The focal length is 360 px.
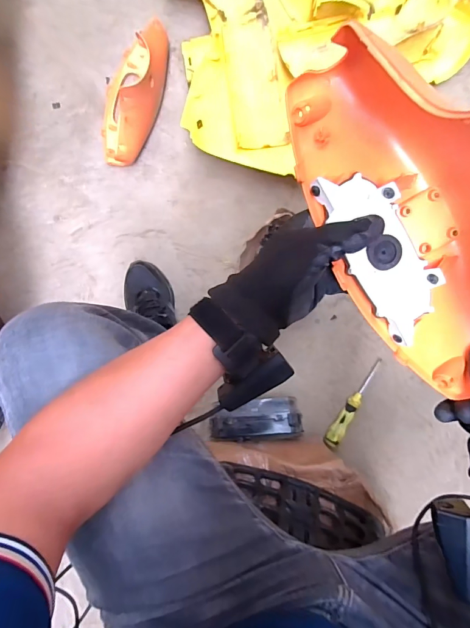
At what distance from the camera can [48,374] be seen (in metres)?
0.30

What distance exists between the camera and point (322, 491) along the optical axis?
1.955 feet

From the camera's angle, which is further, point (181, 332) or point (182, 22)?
point (182, 22)

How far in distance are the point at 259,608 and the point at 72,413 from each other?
25.6cm

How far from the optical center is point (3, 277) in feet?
2.73

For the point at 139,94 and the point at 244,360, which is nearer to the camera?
the point at 244,360

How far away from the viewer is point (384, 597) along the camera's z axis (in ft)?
1.23

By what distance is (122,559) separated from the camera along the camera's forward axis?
316 millimetres

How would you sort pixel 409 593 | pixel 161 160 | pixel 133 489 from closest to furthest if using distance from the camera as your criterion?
pixel 133 489
pixel 409 593
pixel 161 160

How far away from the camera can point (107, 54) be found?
81.6 centimetres

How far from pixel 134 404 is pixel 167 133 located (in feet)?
2.37

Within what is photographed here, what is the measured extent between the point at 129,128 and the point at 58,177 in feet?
0.70

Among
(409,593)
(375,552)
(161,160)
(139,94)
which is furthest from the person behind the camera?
(161,160)

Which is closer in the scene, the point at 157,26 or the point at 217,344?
the point at 217,344

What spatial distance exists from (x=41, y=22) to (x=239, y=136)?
53.3 centimetres

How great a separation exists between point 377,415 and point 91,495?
0.66 m

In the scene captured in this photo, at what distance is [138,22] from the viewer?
0.81 metres

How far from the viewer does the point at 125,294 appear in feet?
2.57

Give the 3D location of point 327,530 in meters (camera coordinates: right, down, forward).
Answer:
(0.136, 0.317, 0.535)

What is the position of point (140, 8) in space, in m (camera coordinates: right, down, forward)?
(-0.211, -0.678, 0.811)

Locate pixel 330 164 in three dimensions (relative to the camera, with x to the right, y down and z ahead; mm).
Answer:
(80, -125, 305)

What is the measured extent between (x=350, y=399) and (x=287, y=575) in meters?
0.45

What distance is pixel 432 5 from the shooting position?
74.2 centimetres
